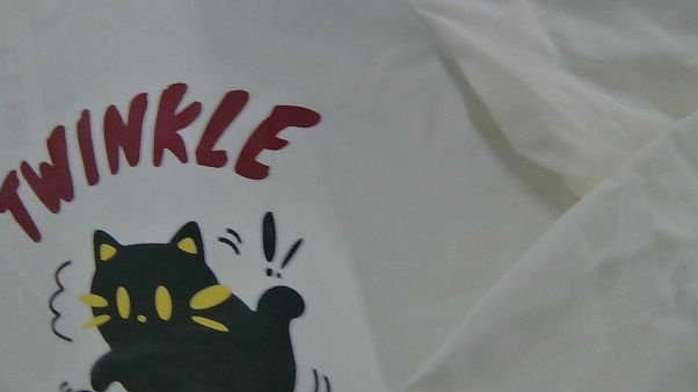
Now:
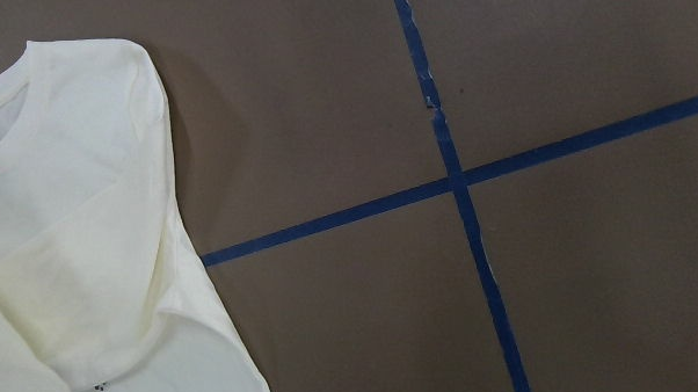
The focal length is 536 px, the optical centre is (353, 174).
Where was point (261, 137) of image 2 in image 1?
out of view
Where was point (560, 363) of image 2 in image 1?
out of view
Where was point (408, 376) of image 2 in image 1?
out of view
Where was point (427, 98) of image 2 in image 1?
out of view
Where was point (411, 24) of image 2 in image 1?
out of view
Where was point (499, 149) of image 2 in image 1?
out of view
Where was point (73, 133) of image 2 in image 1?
out of view
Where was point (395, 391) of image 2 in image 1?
out of view
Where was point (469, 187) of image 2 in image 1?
out of view
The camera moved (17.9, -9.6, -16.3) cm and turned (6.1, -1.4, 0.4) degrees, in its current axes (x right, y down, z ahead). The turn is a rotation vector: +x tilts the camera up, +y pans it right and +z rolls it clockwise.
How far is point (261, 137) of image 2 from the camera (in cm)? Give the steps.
Match in image 1: out of view, so can't triangulate
Depth by eye ≈ 41.3 cm
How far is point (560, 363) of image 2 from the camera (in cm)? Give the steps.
Match in image 1: out of view, so can't triangulate
Depth by eye ≈ 33.4 cm
